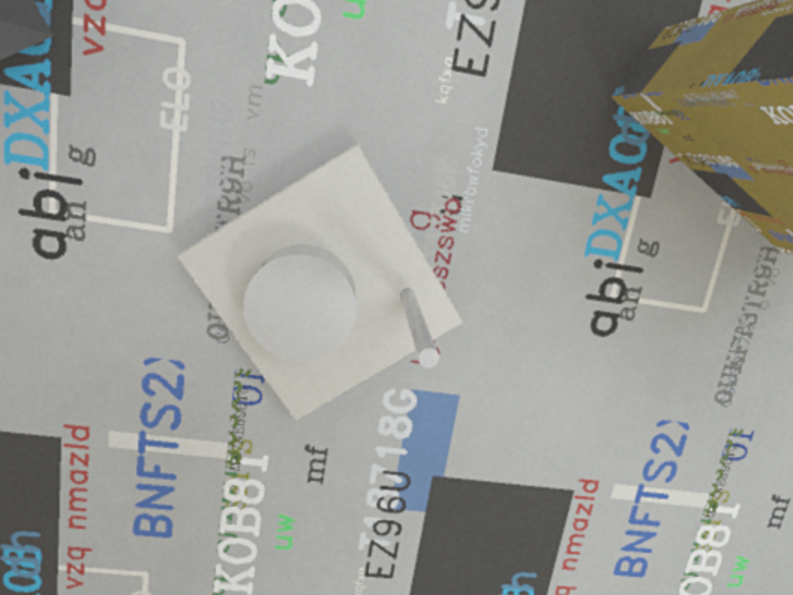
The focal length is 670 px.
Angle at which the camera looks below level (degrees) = 75
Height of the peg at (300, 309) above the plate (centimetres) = 1.7
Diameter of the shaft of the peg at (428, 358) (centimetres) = 0.5
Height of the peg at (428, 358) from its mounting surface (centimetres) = 6.2
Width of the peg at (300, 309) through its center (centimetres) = 3.3
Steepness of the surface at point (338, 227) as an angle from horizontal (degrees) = 0
